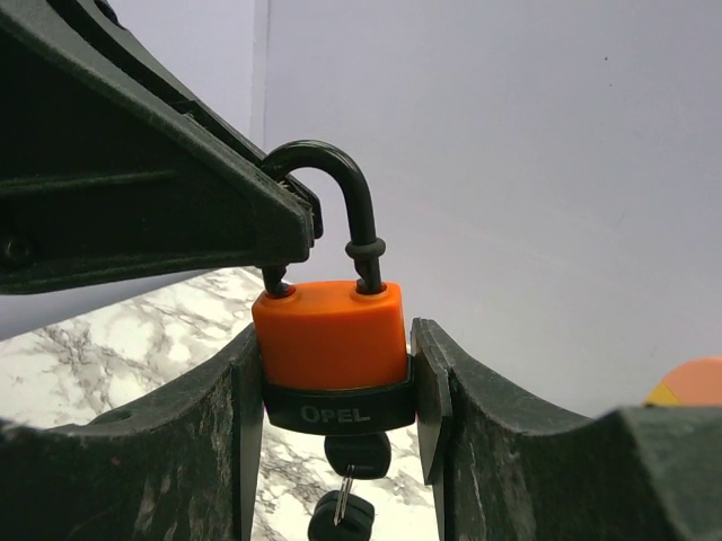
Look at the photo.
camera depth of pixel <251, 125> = 83.2 centimetres
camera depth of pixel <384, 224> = 74.7 centimetres
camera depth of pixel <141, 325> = 66.6 centimetres
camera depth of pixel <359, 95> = 70.6 centimetres
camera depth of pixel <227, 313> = 74.5 centimetres
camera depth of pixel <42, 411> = 49.3 centimetres
